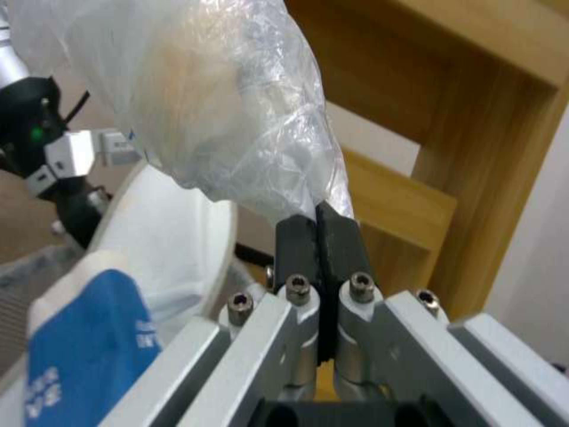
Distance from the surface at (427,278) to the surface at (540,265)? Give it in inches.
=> 51.3 inches.
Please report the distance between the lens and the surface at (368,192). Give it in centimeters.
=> 56.9 centimeters.
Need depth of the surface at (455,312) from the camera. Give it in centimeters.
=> 63.4 centimeters.
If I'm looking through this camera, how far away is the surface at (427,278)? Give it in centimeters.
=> 63.4 centimeters.
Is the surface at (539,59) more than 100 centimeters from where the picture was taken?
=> No.
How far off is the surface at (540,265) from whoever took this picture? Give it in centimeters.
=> 146.6 centimeters.
